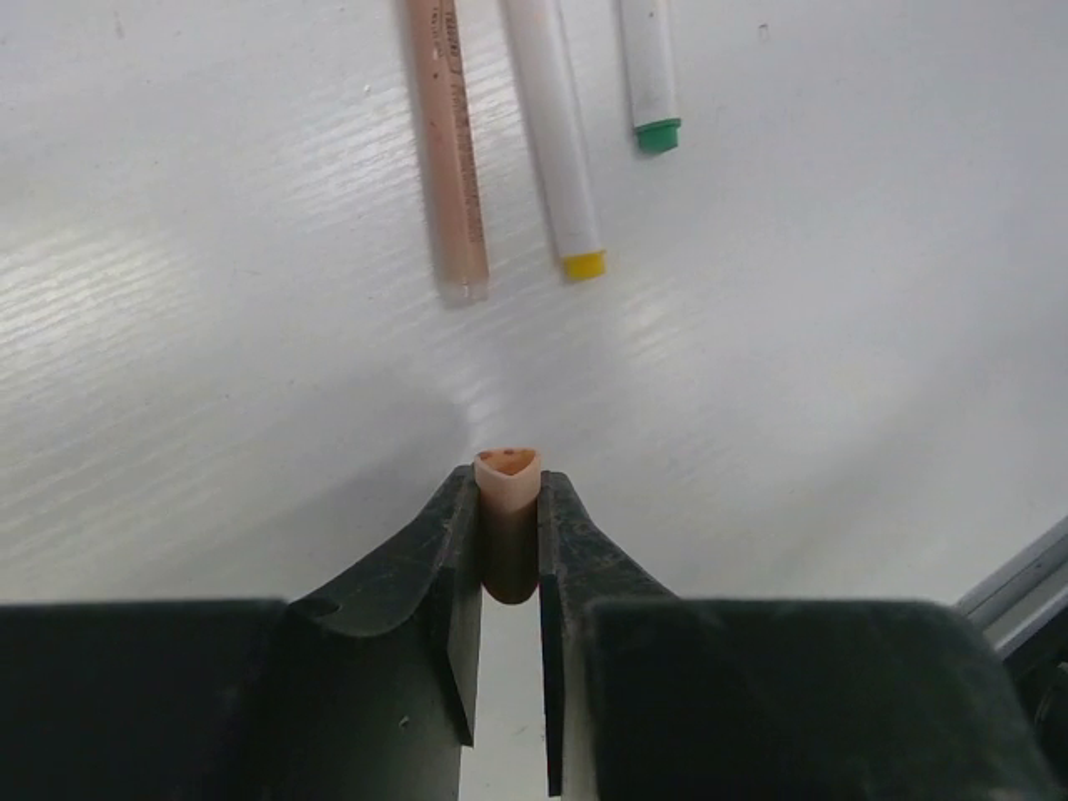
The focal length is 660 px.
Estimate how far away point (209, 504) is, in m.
0.158
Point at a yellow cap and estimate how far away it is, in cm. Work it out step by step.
Pixel: (588, 266)
Endpoints: (564, 270), (605, 263)
Size in pixels = sqrt((605 - 564)**2 + (270 - 263)**2) = 42 px
Physical size ~ 1.1 cm
Depth = focal length * physical size / size in pixels = 660 * 1.1 / 42 = 17.3 cm
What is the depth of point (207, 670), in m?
0.032
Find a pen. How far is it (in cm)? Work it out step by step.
Pixel: (569, 166)
Endpoints: (532, 142), (583, 132)
Size in pixels = sqrt((583 - 532)**2 + (142 - 132)**2) = 52 px
Physical size ~ 1.4 cm
Depth = focal length * physical size / size in pixels = 660 * 1.4 / 52 = 17.8 cm
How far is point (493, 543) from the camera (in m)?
0.128
